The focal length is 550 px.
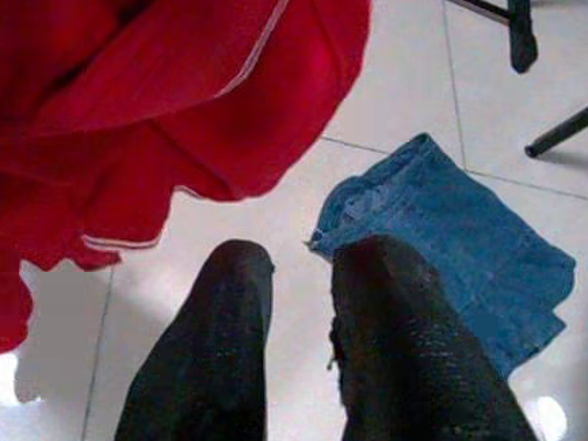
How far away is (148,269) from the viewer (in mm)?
685

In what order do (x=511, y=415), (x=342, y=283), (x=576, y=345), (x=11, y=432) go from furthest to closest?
1. (x=576, y=345)
2. (x=11, y=432)
3. (x=342, y=283)
4. (x=511, y=415)

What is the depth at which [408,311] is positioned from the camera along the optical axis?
0.235 feet

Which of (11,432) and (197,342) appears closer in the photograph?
(197,342)

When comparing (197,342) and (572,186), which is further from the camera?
(572,186)

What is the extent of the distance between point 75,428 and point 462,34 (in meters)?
0.93

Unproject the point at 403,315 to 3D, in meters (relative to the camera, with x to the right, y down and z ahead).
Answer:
(0.014, 0.012, 0.071)

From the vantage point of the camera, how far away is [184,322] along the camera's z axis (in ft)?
0.24

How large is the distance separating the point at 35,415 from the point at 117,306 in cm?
14.9

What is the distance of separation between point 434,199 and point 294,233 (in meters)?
0.24

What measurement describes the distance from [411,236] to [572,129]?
33.9cm

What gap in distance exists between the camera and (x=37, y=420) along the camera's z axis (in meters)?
0.59

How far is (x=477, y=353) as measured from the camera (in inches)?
2.62

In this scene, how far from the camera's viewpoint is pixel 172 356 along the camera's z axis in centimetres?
6.6

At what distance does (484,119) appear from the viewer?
0.97 metres

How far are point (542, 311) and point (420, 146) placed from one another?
0.31 metres

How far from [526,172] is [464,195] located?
162 mm

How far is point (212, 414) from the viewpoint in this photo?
0.06 m

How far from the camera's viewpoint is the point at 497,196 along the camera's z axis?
895mm

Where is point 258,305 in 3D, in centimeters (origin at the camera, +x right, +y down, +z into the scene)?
(-0.5, 1.2, 7.9)

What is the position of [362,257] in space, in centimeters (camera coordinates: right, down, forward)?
(1.1, 0.6, 8.6)

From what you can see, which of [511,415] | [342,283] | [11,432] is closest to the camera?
[511,415]
